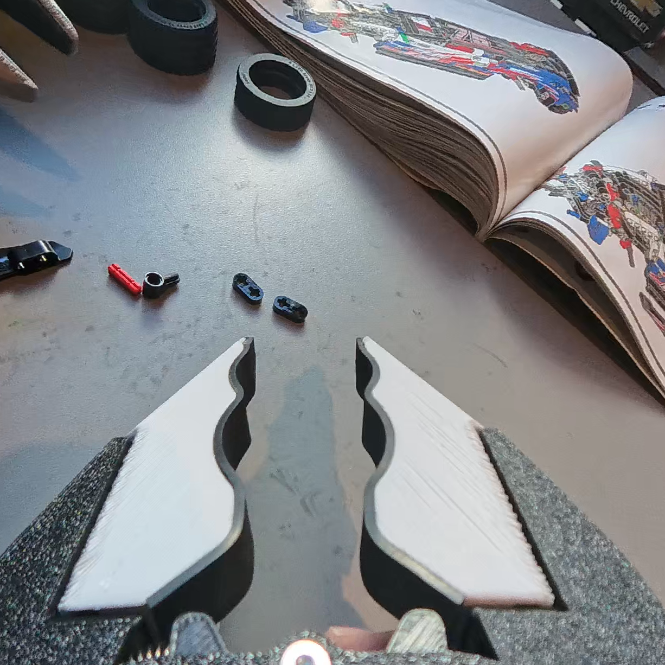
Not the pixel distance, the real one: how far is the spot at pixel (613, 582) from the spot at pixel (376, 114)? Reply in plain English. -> My estimate is 25.1 centimetres.
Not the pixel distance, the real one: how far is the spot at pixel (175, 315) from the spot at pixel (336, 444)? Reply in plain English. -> My estimate is 8.3 centimetres.
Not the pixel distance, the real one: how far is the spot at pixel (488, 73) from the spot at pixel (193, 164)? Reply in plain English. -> My estimate is 17.8 centimetres.
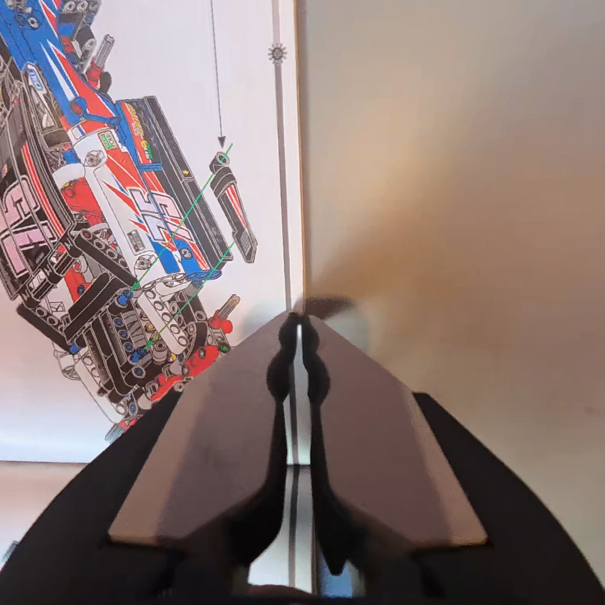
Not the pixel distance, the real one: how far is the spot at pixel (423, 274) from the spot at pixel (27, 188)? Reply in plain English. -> My estimate is 14.6 centimetres.
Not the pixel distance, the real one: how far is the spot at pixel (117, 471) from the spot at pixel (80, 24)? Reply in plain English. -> My estimate is 15.4 centimetres.
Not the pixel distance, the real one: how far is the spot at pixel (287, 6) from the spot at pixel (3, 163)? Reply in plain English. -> My estimate is 11.2 centimetres.
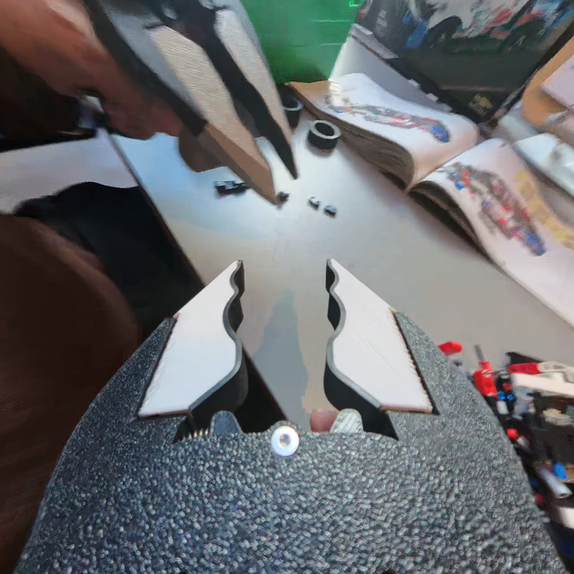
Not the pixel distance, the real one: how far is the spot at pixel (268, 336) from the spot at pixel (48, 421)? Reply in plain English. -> My estimate is 12.8 centimetres.
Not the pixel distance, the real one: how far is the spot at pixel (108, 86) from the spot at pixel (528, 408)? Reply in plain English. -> My estimate is 33.1 centimetres.
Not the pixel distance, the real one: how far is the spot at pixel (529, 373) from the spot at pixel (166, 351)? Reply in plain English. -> My estimate is 27.3 centimetres.
